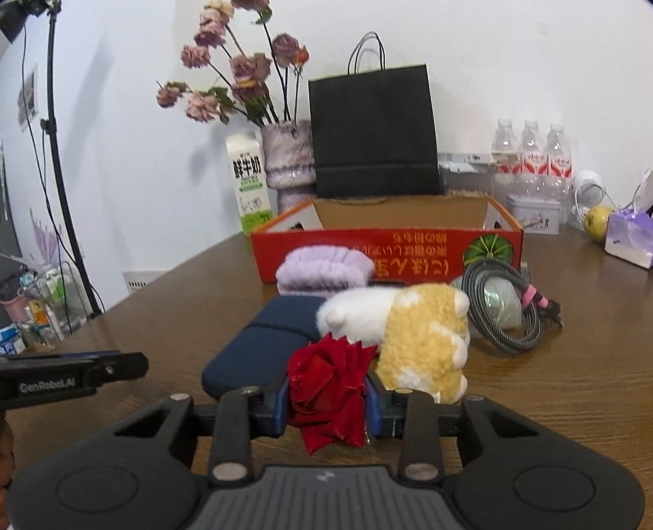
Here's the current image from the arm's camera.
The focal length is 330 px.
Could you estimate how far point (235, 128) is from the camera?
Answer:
82.2cm.
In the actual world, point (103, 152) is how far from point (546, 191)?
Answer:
145.2cm.
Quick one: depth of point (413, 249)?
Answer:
34.9cm.
